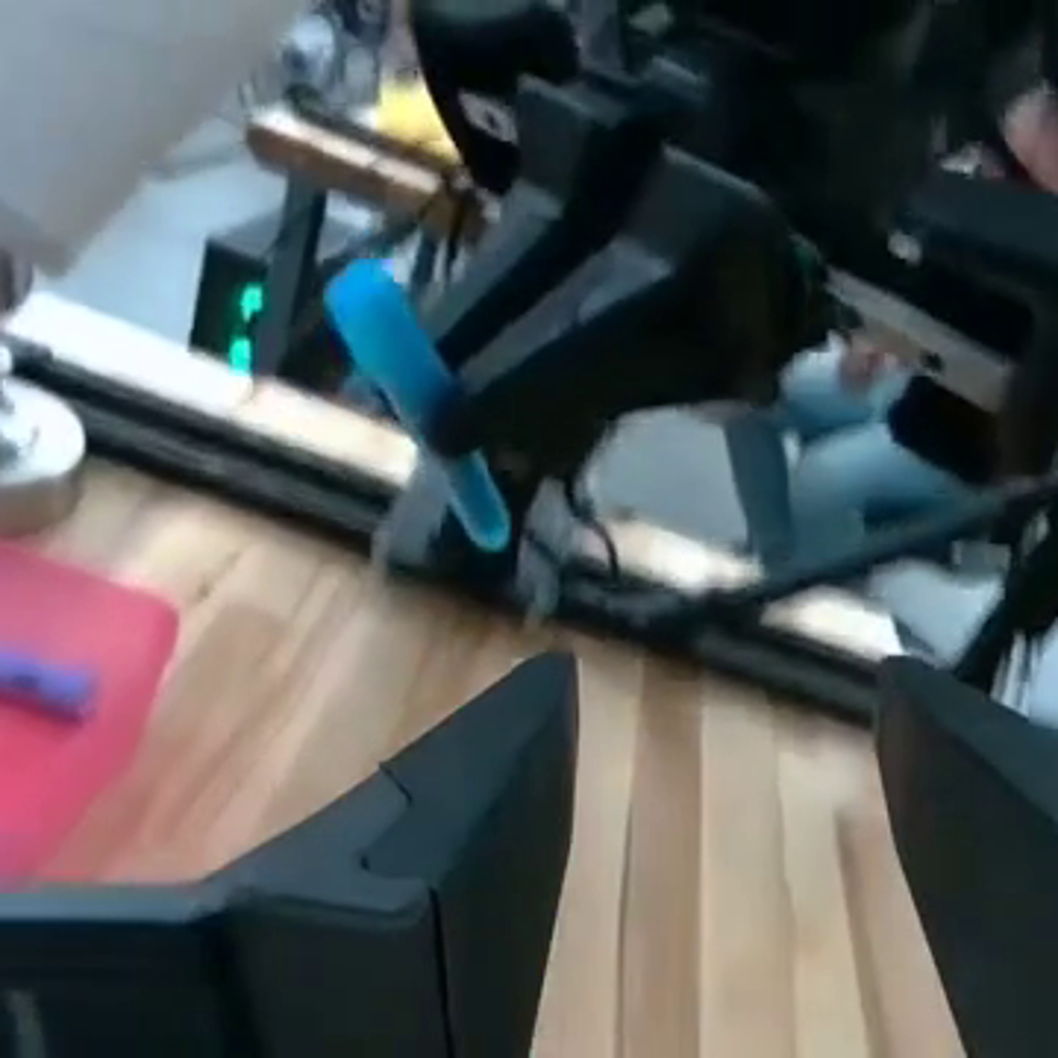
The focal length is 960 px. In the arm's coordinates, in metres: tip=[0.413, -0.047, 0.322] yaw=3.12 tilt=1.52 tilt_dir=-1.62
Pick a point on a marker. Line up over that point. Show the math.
Marker: pixel (418, 398)
Going straight down, the gripper lands: below the image
Gap right in the image ≈ -0.057 m
Gap up in the image ≈ 0.086 m
Image right, in the arm's axes = (cos(yaw), sin(yaw)) = (cos(3.12), sin(3.12)) = (-1.000, 0.022)
Image up, in the arm's axes = (-sin(yaw), cos(yaw)) = (-0.022, -1.000)
Move = gap right × image right + gap up × image up = -0.057 × (-1.000, 0.022) + 0.086 × (-0.022, -1.000) = (0.055, -0.087) m
Goal = tip + move = (0.413, -0.047) + (0.055, -0.087) = (0.468, -0.134) m
Distance to move = √(0.055² + (-0.087)²) = 0.103 m
Lined up to begin with (within 0.02 m)? 0.103 ≥ 0.02, so no
